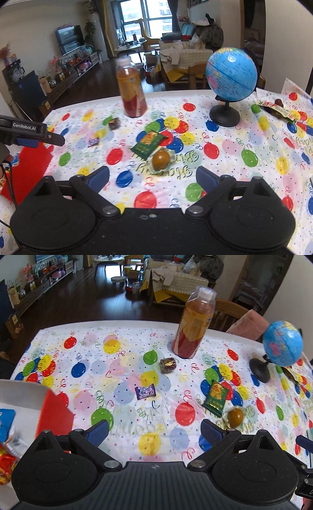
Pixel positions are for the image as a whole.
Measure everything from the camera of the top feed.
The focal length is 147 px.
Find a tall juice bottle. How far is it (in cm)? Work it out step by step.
Location: (133, 92)
Edge pixels: (119, 89), (141, 84)
Apparent size = √((141 − 119)² + (89 − 84)²) = 23 px
Real size ≈ 6.4 cm
Distance = focal length × real size / apparent size = 147 × 6.4 / 23 = 40.9 cm
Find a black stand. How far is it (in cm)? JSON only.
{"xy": [225, 115], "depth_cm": 38.4}
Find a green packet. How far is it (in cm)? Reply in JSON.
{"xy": [150, 144], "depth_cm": 35.1}
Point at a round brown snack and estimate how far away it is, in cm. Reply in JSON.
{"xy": [161, 158], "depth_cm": 29.8}
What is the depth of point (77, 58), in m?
3.01
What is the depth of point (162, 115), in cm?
44.1
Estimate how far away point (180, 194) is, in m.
0.26
